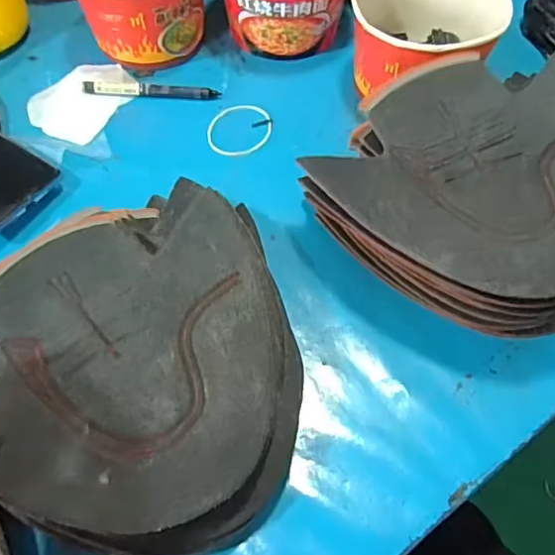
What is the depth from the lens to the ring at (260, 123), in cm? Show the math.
Edge pixels: (206, 131), (272, 131)
Actual span parallel to the image plane ≈ 5.5 cm
Apparent span = 272 − 206 = 66 px
Focal length ≈ 560 px
Distance = focal length × actual span / apparent span = 560 × 5.5 / 66 = 46.7 cm
